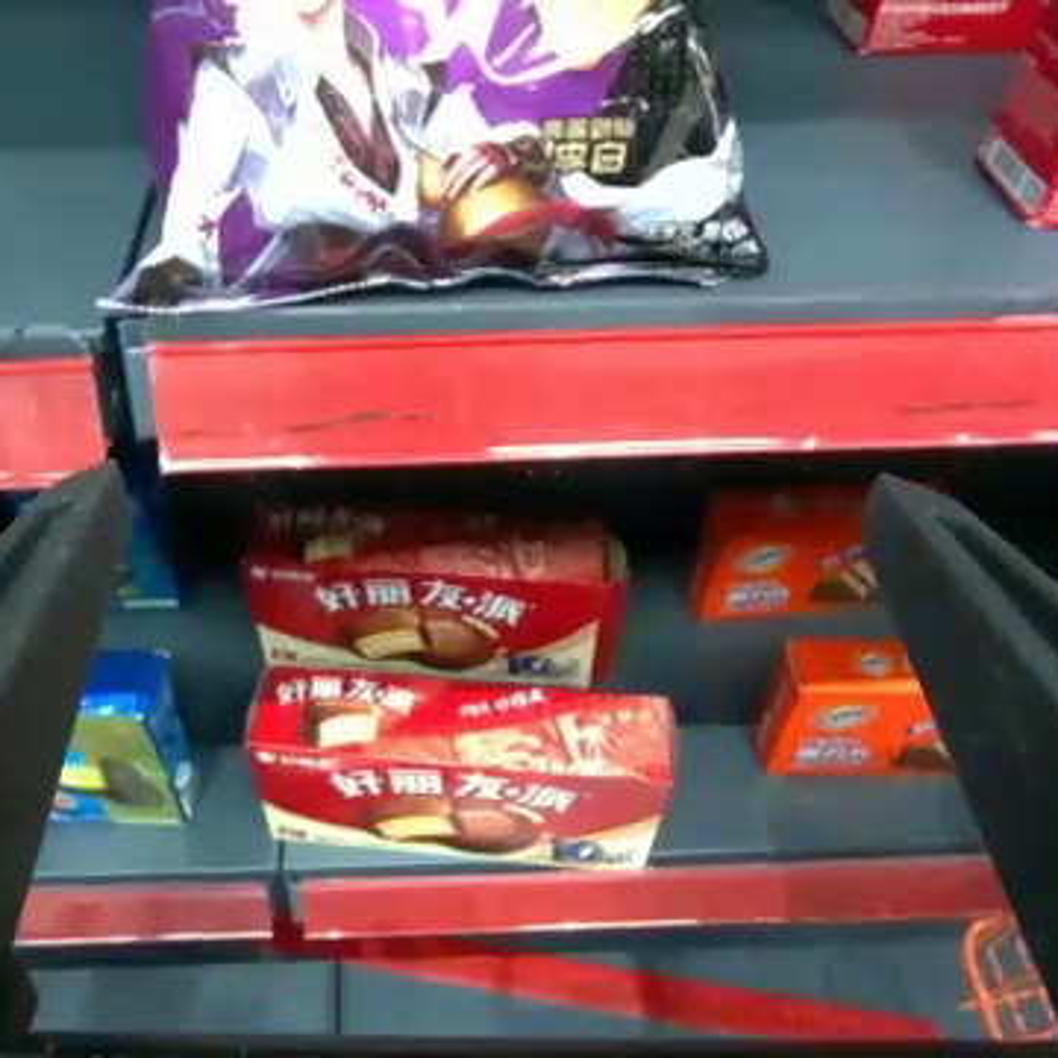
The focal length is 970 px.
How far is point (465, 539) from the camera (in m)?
0.667
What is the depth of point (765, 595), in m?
0.733
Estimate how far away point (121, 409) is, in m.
0.301
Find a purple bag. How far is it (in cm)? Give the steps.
Position in the image: (439, 133)
Opposite edges: (154, 155), (742, 155)
Apparent size = 742 − 154 = 588 px
Physical size ≈ 16.8 cm
Depth = focal length × physical size / apparent size = 970 × 16.8 / 588 = 27.7 cm
